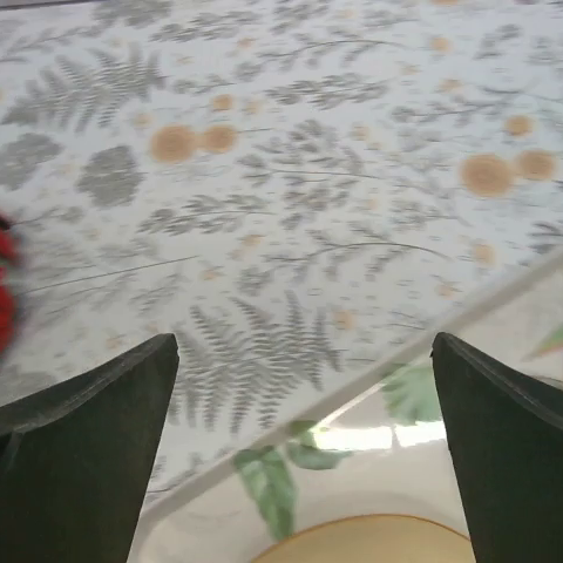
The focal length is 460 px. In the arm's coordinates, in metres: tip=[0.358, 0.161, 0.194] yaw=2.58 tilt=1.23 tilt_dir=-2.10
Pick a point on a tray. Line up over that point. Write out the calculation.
Tray: at (373, 454)
Going straight down, the gripper lands at: (331, 403)
Gap right in the image ≈ 0.027 m
Gap up in the image ≈ -0.033 m
Image right, in the arm's axes = (cos(yaw), sin(yaw)) = (cos(2.58), sin(2.58)) = (-0.846, 0.533)
Image up, in the arm's axes = (-sin(yaw), cos(yaw)) = (-0.533, -0.846)
Move = gap right × image right + gap up × image up = 0.027 × (-0.846, 0.533) + (-0.033) × (-0.533, -0.846) = (-0.005, 0.042) m
Goal = tip + move = (0.358, 0.161) + (-0.005, 0.042) = (0.353, 0.203) m
Distance to move = √((-0.005)² + 0.042²) = 0.042 m
Lined up before the move (within 0.02 m)? 0.042 ≥ 0.02, so no
